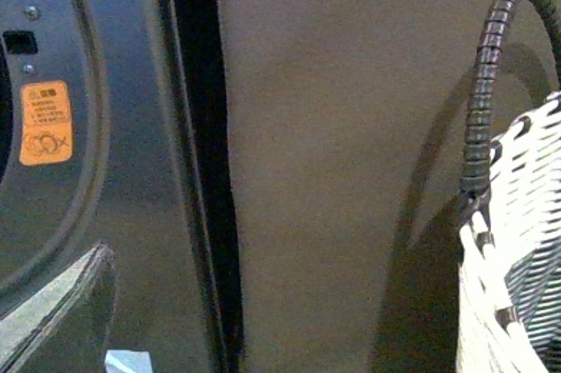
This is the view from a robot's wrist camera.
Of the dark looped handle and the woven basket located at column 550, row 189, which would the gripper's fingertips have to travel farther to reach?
the woven basket
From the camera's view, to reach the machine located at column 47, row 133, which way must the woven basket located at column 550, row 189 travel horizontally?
left
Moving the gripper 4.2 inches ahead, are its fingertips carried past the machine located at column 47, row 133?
no
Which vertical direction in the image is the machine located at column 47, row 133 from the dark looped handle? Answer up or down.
down
